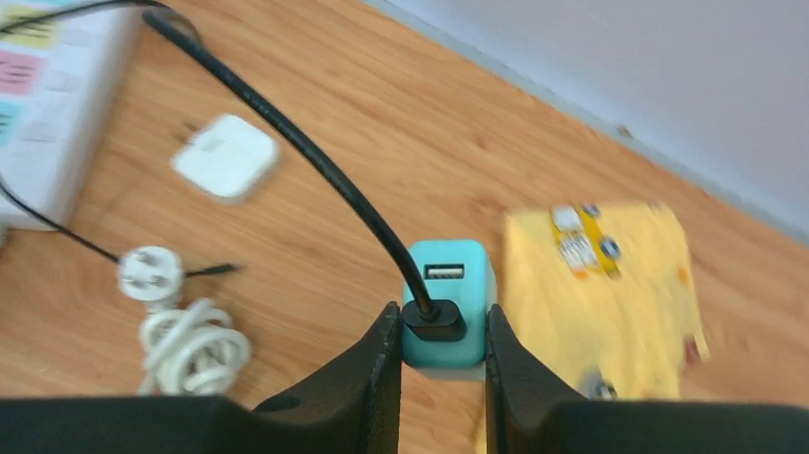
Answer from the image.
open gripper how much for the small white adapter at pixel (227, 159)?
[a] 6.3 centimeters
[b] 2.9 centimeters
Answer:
a
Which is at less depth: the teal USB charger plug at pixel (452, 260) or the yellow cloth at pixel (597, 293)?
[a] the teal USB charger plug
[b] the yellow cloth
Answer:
a
